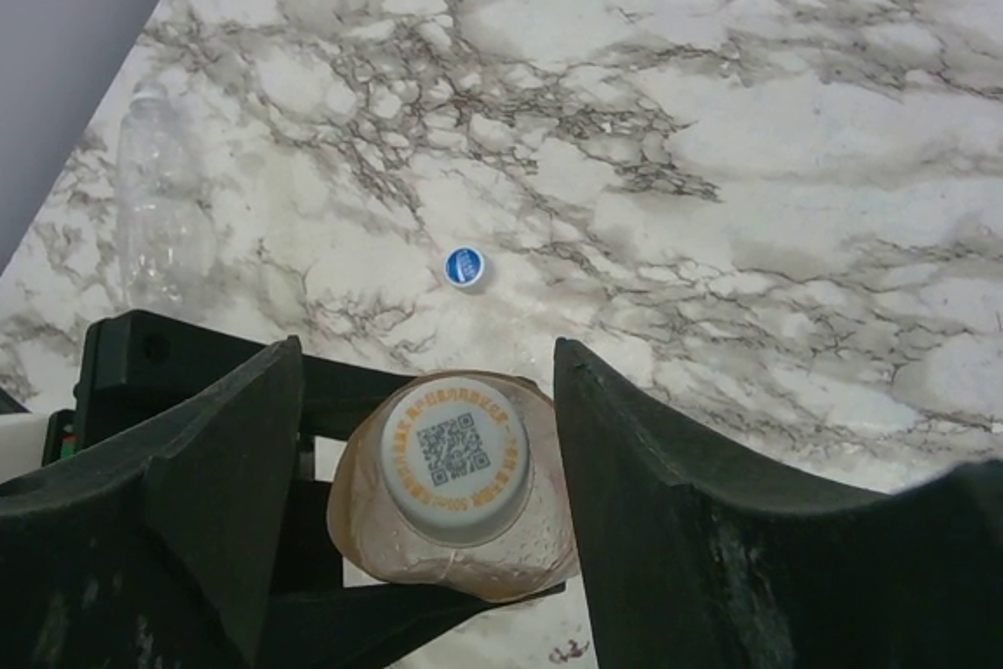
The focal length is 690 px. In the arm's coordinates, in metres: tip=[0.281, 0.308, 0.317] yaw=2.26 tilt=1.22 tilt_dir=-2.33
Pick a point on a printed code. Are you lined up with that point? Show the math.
Printed code: pixel (451, 446)
Spot straight below the gripper: (604, 450)
Error right in the image ≈ 0.008 m, after correcting for the viewing angle (in raw pixels, the point is left of the landing spot)
Error up in the image ≈ -0.020 m
Image right, in the arm's axes = (cos(yaw), sin(yaw)) = (cos(2.26), sin(2.26)) = (-0.636, 0.772)
Image up, in the arm's axes = (-sin(yaw), cos(yaw)) = (-0.772, -0.636)
Move = error right * image right + error up * image up = 0.008 * (-0.636, 0.772) + (-0.020) * (-0.772, -0.636) = (0.010, 0.019) m
Target = tip + move = (0.281, 0.308) + (0.010, 0.019) = (0.291, 0.327) m
Length of the move = sqrt(0.010^2 + 0.019^2) = 0.021 m
Lined up (within 0.02 m)? 0.021 >= 0.02, so no
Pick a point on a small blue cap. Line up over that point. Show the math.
Small blue cap: pixel (464, 269)
Spot straight below the gripper: (604, 450)
Error right in the image ≈ -0.082 m
Error up in the image ≈ 0.121 m
Image right, in the arm's axes = (cos(yaw), sin(yaw)) = (cos(2.26), sin(2.26)) = (-0.636, 0.772)
Image up, in the arm's axes = (-sin(yaw), cos(yaw)) = (-0.772, -0.636)
Move = error right * image right + error up * image up = -0.082 * (-0.636, 0.772) + 0.121 * (-0.772, -0.636) = (-0.041, -0.140) m
Target = tip + move = (0.281, 0.308) + (-0.041, -0.140) = (0.240, 0.168) m
Length of the move = sqrt((-0.041)^2 + (-0.140)^2) = 0.146 m
Lined up to begin with (within 0.02 m)? 0.146 >= 0.02, so no
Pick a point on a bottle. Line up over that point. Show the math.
Bottle: pixel (448, 495)
Spot straight below the gripper: (604, 450)
Error right in the image ≈ 0.008 m, after correcting for the viewing angle (in raw pixels, the point is left of the landing spot)
Error up in the image ≈ -0.029 m
Image right, in the arm's axes = (cos(yaw), sin(yaw)) = (cos(2.26), sin(2.26)) = (-0.636, 0.772)
Image up, in the arm's axes = (-sin(yaw), cos(yaw)) = (-0.772, -0.636)
Move = error right * image right + error up * image up = 0.008 * (-0.636, 0.772) + (-0.029) * (-0.772, -0.636) = (0.017, 0.025) m
Target = tip + move = (0.281, 0.308) + (0.017, 0.025) = (0.298, 0.333) m
Length of the move = sqrt(0.017^2 + 0.025^2) = 0.030 m
Lined up to begin with (within 0.02 m)? 0.030 >= 0.02, so no
